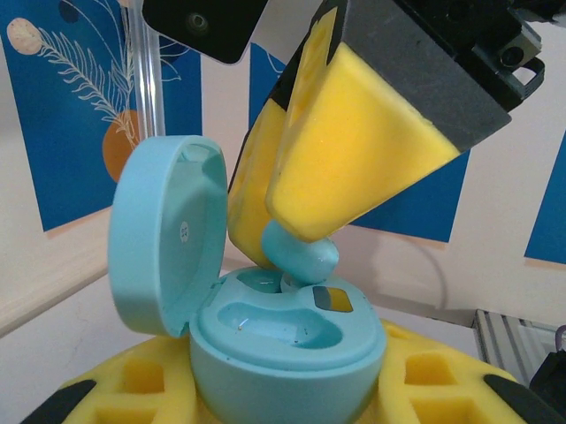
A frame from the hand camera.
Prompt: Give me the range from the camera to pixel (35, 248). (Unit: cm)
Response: 58.9 cm

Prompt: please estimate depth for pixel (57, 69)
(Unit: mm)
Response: 570 mm

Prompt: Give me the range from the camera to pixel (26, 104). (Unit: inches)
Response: 21.1 in

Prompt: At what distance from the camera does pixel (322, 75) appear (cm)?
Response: 7.5 cm

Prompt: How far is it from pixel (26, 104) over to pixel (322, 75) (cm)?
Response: 63.0 cm

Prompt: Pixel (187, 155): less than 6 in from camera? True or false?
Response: true

